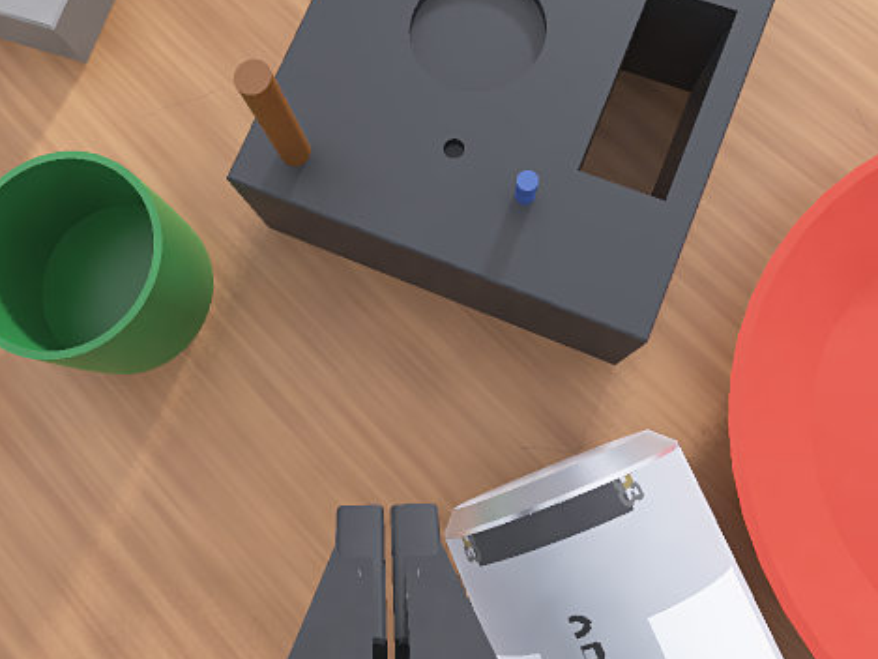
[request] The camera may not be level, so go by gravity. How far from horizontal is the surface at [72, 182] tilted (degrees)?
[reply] 90 deg.
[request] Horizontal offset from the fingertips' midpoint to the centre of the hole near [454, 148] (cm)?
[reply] 8 centimeters.
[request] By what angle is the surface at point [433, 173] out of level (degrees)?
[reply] 0 deg.
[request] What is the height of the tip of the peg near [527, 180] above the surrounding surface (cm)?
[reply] 1 centimeter.
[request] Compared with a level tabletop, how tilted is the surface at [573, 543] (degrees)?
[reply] 7 deg.
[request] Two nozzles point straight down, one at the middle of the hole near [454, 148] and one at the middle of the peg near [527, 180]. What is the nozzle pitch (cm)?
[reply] 2 centimeters.
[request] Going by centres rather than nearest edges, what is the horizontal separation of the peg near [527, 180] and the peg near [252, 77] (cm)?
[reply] 5 centimeters.
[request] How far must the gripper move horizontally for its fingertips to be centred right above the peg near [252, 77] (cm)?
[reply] 8 centimeters.
